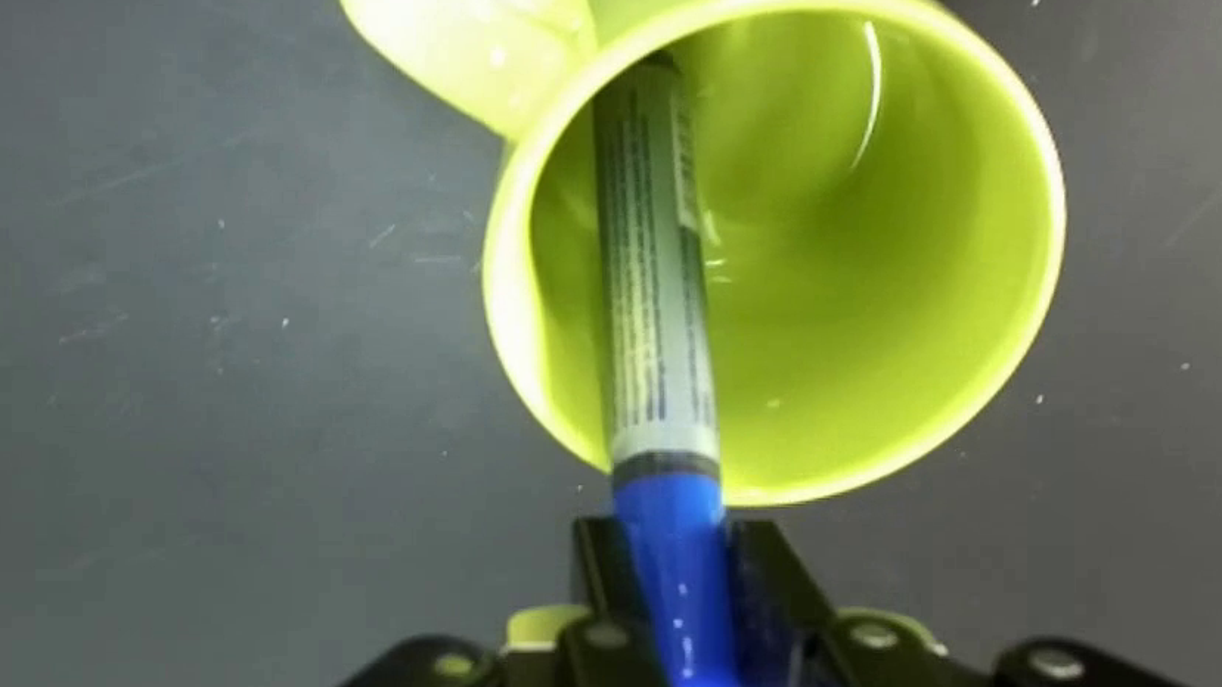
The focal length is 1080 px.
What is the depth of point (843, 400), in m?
0.199
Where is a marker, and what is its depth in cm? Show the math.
Location: (658, 271)
Endpoints: (612, 396), (713, 387)
Apparent size = √((713 − 612)² + (396 − 387)²) = 101 px
Physical size ≈ 1.7 cm
Depth = focal length × physical size / apparent size = 1080 × 1.7 / 101 = 18.2 cm
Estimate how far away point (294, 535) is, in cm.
32.9
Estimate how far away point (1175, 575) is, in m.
0.315
